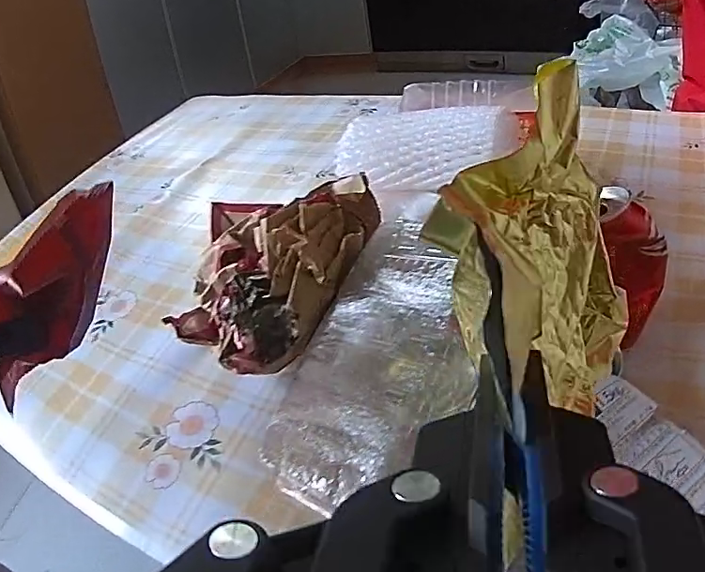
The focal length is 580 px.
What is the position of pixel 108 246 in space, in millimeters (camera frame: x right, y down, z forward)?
(-116, -16, 254)

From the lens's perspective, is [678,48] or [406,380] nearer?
[406,380]

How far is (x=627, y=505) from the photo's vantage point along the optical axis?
0.069 meters

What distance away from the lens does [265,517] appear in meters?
0.303

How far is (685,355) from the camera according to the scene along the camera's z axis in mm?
314

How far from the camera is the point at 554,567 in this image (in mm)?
66

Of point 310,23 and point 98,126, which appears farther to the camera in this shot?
point 310,23

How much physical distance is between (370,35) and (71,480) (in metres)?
2.119

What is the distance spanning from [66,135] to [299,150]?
933mm

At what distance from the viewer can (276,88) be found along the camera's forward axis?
7.080 feet

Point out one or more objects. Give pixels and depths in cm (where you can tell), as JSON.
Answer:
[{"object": "crumpled gold foil wrapper", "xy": [541, 237]}, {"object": "bag", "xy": [53, 278], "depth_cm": 22.7}, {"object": "red can", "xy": [640, 260], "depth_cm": 30.6}]

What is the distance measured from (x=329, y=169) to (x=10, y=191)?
1.048m

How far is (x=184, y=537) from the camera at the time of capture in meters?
0.302

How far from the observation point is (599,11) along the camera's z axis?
128.6 cm

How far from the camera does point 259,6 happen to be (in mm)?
1980

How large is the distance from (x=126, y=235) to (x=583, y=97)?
1.020 meters

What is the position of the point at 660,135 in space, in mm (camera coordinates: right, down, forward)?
(315, -156, 523)
